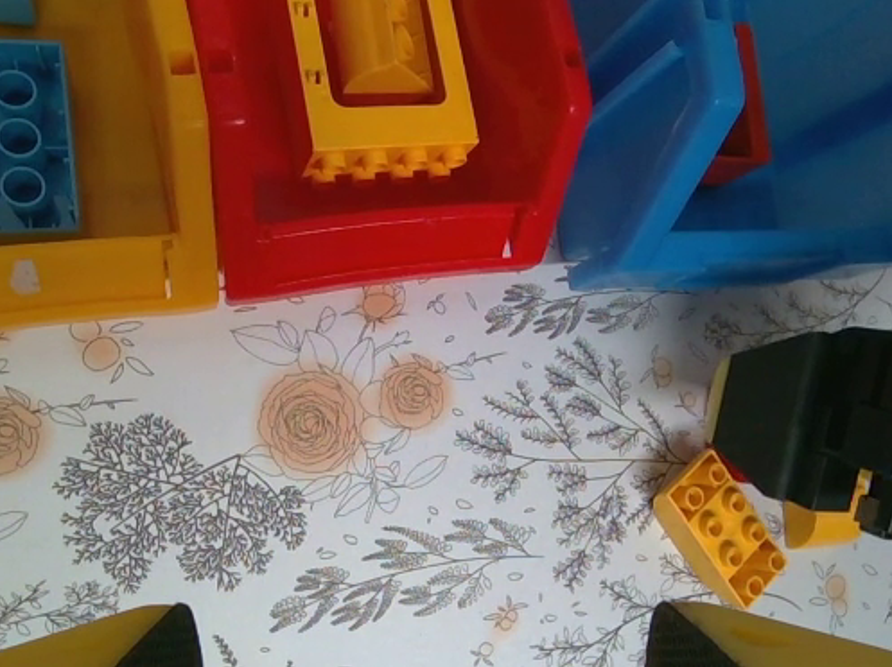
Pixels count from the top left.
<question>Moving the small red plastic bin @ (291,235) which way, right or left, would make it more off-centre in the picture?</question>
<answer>left</answer>
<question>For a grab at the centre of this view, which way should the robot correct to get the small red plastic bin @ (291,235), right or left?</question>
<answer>left</answer>
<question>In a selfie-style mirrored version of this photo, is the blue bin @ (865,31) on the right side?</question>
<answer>no</answer>
